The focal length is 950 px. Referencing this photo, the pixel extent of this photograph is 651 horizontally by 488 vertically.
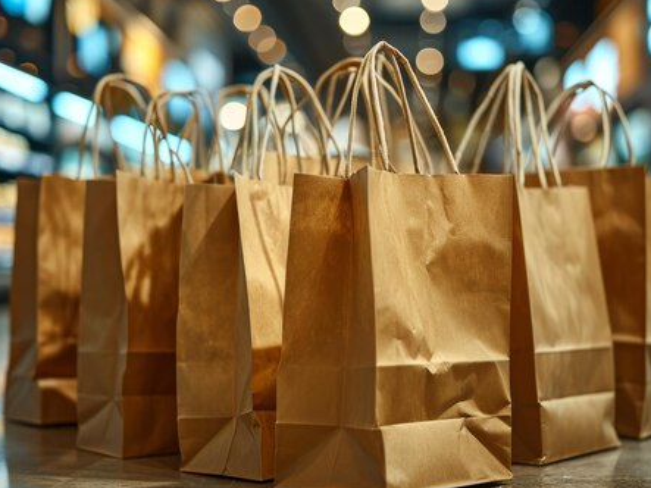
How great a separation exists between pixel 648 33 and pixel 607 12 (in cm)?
253

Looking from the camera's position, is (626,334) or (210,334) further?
(626,334)

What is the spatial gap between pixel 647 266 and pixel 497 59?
60.8 feet

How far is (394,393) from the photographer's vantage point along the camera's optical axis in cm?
189

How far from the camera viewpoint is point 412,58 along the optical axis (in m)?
23.4

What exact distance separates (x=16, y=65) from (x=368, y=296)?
7.63 m

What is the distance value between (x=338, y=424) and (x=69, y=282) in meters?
1.27

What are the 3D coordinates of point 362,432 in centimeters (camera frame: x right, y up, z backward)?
(7, -38, -189)

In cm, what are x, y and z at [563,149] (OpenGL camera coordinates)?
(495, 197, -1967)

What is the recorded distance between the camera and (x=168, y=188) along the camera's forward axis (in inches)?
98.9

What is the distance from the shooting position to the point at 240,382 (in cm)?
217

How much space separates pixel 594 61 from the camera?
586 inches

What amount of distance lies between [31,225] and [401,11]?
16.5 meters

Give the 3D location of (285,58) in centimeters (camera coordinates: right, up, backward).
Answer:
(-81, 379, -1945)

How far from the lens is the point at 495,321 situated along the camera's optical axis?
2089mm

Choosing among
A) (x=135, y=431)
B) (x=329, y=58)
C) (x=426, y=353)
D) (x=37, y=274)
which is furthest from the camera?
(x=329, y=58)

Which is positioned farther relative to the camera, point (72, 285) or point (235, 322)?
point (72, 285)

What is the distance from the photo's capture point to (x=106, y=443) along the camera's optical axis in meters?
2.43

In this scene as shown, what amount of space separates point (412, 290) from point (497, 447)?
1.32ft

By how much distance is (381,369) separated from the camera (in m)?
1.87

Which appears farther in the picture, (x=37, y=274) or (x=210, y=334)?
(x=37, y=274)

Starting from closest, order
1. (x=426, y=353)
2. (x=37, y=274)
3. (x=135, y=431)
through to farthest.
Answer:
(x=426, y=353) < (x=135, y=431) < (x=37, y=274)

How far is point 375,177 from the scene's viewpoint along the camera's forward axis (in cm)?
194
